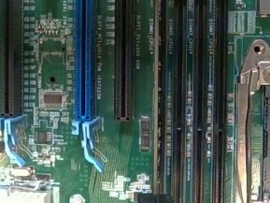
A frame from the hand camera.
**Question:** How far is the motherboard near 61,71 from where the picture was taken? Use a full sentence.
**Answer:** From the lens, the motherboard near 61,71 is about 19.7 cm away.

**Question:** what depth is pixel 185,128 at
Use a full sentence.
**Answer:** Pixel 185,128 appears at a camera distance of 19.1 cm.

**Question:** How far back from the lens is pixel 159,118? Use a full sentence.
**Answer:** The range from the camera to pixel 159,118 is 19.2 cm.

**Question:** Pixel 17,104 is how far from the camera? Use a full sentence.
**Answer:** The depth of pixel 17,104 is 19.6 cm.

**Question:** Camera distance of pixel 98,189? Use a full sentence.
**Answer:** Looking through the camera, pixel 98,189 is about 20.2 cm away.

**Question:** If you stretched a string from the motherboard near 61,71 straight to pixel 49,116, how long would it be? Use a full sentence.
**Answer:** A string stretched from the motherboard near 61,71 to pixel 49,116 would measure 2.5 cm.

